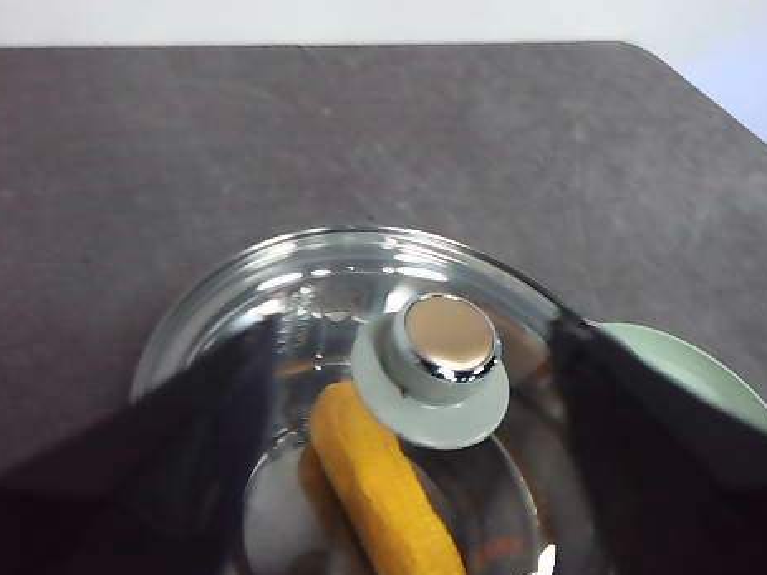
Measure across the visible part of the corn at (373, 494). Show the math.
Actual size ~ 3.6 cm
Edge pixels: (344, 510), (416, 473)
Apparent size = sqrt((416 - 344)**2 + (510 - 473)**2) = 81 px
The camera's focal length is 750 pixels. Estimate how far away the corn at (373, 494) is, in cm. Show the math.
Depth = focal length * actual size / apparent size = 750 * 3.6 / 81 = 33.3 cm
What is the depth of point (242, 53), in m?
0.80
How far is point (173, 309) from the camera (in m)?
0.34
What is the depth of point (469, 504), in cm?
42.1
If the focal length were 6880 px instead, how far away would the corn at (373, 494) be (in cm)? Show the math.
Depth = focal length * actual size / apparent size = 6880 * 3.6 / 81 = 305.8 cm
